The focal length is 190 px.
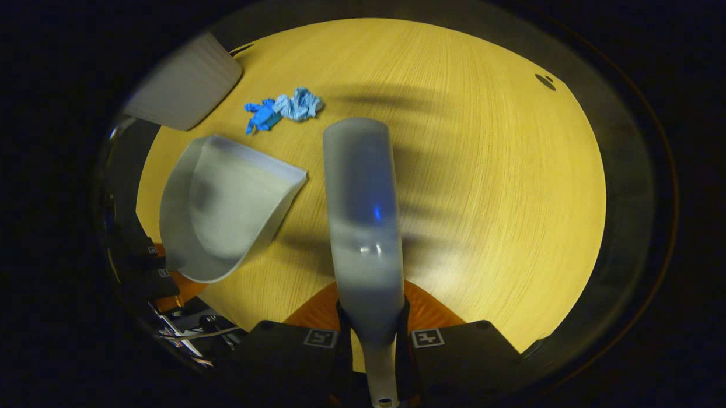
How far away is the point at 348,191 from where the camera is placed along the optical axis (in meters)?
0.087

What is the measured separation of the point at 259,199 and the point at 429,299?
18.2cm

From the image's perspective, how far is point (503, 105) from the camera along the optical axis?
0.527 ft

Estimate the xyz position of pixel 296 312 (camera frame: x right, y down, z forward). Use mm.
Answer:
(-39, 71, 86)

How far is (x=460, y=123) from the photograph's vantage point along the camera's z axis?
164 mm

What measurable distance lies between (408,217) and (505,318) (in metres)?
0.189

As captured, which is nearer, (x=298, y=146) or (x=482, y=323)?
(x=482, y=323)

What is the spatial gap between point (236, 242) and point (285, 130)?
152 millimetres

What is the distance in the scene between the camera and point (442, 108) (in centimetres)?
16.8

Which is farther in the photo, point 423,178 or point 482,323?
point 423,178

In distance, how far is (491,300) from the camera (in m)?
0.137

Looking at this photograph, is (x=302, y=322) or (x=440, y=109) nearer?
(x=302, y=322)

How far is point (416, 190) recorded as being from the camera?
0.161m

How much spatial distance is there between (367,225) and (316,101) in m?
0.159

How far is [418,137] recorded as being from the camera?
16.7 cm

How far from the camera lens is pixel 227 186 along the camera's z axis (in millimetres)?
180

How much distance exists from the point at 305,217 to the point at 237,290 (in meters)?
0.147

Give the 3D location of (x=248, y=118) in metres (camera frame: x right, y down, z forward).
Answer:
(-0.154, -0.132, 0.193)

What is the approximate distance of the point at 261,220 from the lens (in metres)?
0.169

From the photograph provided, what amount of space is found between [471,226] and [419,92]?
0.176 m

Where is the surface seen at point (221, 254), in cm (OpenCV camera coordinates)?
(-17.1, 6.6, 16.9)
